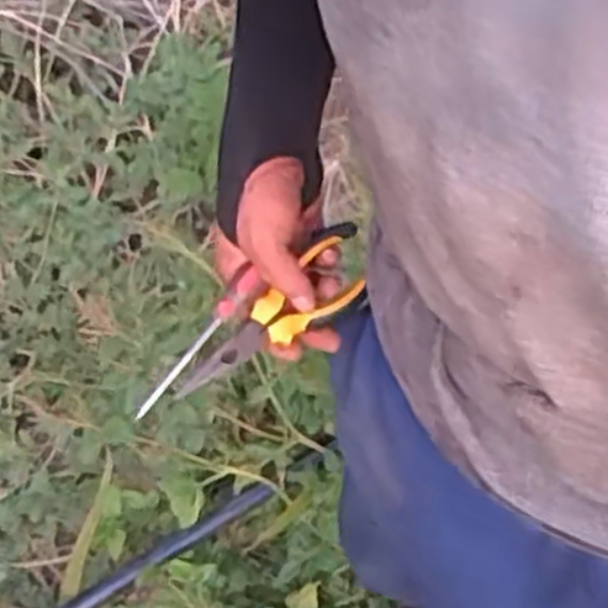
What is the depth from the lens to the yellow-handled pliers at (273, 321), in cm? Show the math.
Edge pixels: (350, 223), (179, 398)
Real size across the view: about 16.0 cm
Apparent size = sqrt((350 - 179)^2 + (398 - 223)^2) = 245 px
Focal length: about 960 px
Depth = focal length * real size / apparent size = 960 * 16.0 / 245 = 62.7 cm
